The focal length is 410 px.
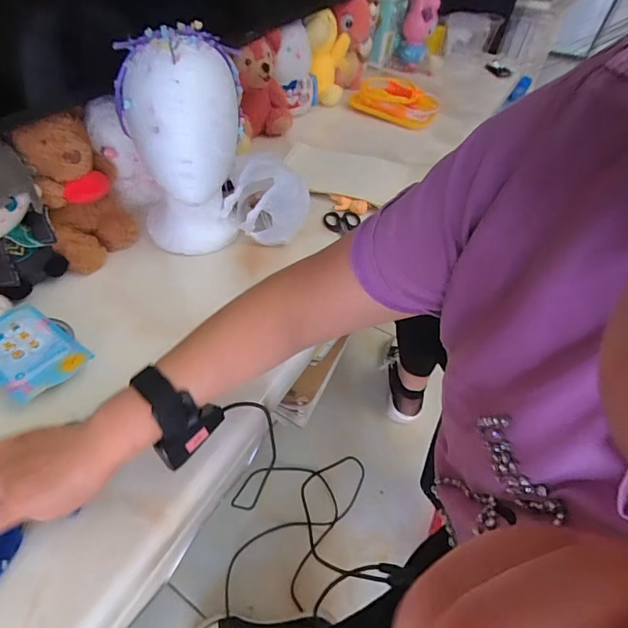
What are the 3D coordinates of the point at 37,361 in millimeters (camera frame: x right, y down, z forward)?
(-327, 56, 448)

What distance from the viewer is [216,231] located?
64.4cm

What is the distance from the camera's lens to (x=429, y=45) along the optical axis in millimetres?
1229

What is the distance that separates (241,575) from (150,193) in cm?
70.2

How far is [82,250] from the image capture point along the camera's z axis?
0.563 metres

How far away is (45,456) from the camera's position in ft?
1.052

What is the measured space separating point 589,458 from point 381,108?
0.956 meters

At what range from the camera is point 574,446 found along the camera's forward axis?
9.47 inches

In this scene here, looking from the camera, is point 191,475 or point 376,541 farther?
point 376,541

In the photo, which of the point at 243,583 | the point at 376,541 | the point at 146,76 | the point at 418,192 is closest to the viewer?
the point at 418,192

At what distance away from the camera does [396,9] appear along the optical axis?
1.161m

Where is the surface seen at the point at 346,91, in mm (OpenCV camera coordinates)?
(75, -578, 1075)

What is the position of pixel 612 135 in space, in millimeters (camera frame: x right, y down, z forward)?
(119, -73, 182)

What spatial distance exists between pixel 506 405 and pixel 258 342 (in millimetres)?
200

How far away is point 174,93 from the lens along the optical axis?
0.459 meters

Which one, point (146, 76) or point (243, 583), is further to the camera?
point (243, 583)

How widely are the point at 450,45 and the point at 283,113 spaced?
687 millimetres

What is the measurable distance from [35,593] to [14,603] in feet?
0.053

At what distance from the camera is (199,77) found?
1.550 feet

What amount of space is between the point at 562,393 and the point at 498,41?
1.473m

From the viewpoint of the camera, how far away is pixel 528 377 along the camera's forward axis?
24.6 cm

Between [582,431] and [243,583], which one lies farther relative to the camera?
[243,583]

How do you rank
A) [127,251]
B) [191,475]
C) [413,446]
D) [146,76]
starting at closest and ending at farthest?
1. [191,475]
2. [146,76]
3. [127,251]
4. [413,446]
